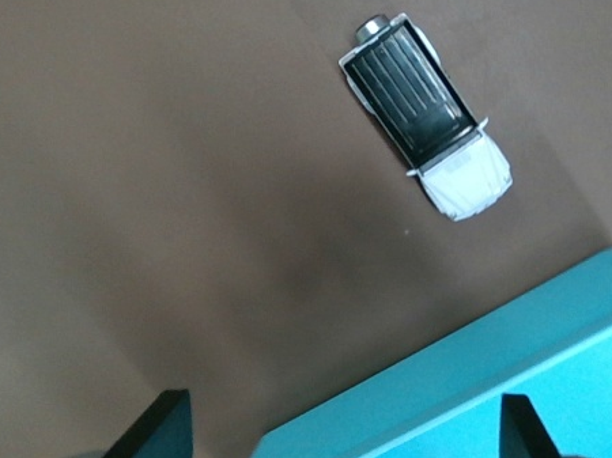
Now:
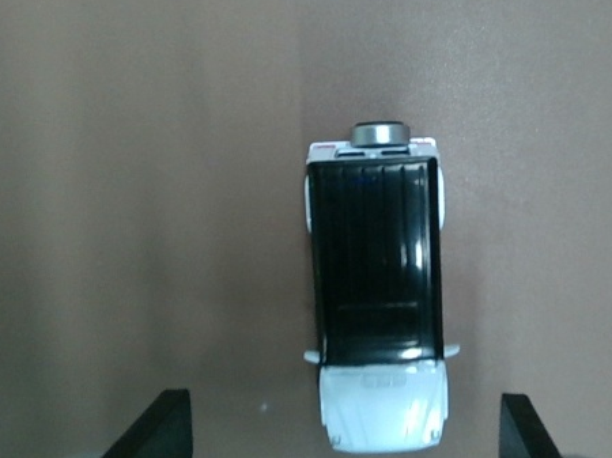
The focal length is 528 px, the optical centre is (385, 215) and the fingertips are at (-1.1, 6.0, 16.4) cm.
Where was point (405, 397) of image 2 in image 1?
[476, 164]
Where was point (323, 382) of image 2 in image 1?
[425, 183]
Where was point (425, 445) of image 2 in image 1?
[505, 188]
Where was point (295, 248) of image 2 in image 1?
[365, 124]
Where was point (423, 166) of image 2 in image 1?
[403, 28]
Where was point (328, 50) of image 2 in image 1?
[314, 4]
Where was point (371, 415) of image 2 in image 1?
[464, 187]
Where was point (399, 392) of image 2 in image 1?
[470, 164]
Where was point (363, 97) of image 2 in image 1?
[350, 16]
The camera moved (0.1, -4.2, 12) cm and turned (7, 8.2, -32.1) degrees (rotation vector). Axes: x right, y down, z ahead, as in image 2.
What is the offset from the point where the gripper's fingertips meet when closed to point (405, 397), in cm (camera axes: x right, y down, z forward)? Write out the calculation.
Match in image 1: (476, 164)
Lens distortion: small
Without the rotation = (476, 164) rotated by (-7, -8.2, 32.1) degrees = (399, 261)
Shift in y = 261 - 397 = -136 px
Pixels from centre = 261 - 215 = 46 px
Depth = (focal length × move down - pixels from centre × move ahead) / shift = (528 × (-4.2) - 46 × 12) / (-136) = (-2217.6 - 552) / (-136) = -2769.6 / (-136) = 20.4 cm
Right of the camera = (x - centre x) × depth / focal length = (405 - 385) × 20.4 / 528 = 0.8 cm
Down from the camera = (y - centre y) × depth / focal length = (397 - 215) × 20.4 / 528 = 7.0 cm
Offset = (right, down, depth) - fingertips = (0.8, 7.0, 20.4) - (-1.1, 6.0, 16.4) = (1.9, 1.0, 4.0) cm
Would closing now pinch that exact spot? no
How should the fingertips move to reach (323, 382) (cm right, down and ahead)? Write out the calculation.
Match in image 1: (425, 183)
Lens distortion: small
Without the rotation = (425, 183) rotated by (-7, -8.2, 32.1) degrees = (346, 250)
Shift in y = 250 - 382 = -132 px
Pixels from centre = 250 - 215 = 35 px
Depth = (focal length × move down - pixels from centre × move ahead) / shift = (528 × (-4.2) - 35 × 12) / (-132) = (-2217.6 - 420) / (-132) = -2637.6 / (-132) = 20.0 cm
Right of the camera = (x - centre x) × depth / focal length = (323 - 385) × 20.0 / 528 = -2.3 cm
Down from the camera = (y - centre y) × depth / focal length = (382 - 215) × 20.0 / 528 = 6.3 cm
Offset = (right, down, depth) - fingertips = (-2.3, 6.3, 20.0) - (-1.1, 6.0, 16.4) = (-1.2, 0.3, 3.6) cm
Would closing now pinch that exact spot? no
